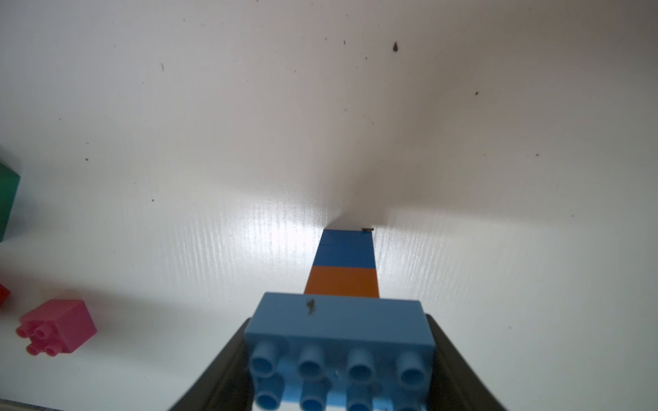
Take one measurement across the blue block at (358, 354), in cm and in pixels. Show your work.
Real span ~ 5.9 cm
Opposite edges: (248, 350), (432, 357)
Span in pixels = sqrt((432 - 248)**2 + (357 - 350)**2) = 184 px
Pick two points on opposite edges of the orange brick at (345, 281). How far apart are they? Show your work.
Real span ~ 3.1 cm
Opposite edges: (308, 279), (377, 283)
Span in pixels = sqrt((377 - 308)**2 + (283 - 279)**2) = 69 px
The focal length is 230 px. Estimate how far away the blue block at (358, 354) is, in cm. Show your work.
Distance = focal length * real span / span in pixels = 230 * 5.9 / 184 = 7.4 cm
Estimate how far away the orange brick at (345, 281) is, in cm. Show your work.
Distance = focal length * real span / span in pixels = 230 * 3.1 / 69 = 10.3 cm
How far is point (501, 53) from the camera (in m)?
0.11
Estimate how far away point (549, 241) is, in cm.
13.9
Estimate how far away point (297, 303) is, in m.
0.08
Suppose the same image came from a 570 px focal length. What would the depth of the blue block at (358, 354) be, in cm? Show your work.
Distance = focal length * real span / span in pixels = 570 * 5.9 / 184 = 18.3 cm
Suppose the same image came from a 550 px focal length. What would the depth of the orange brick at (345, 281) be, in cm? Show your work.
Distance = focal length * real span / span in pixels = 550 * 3.1 / 69 = 24.7 cm
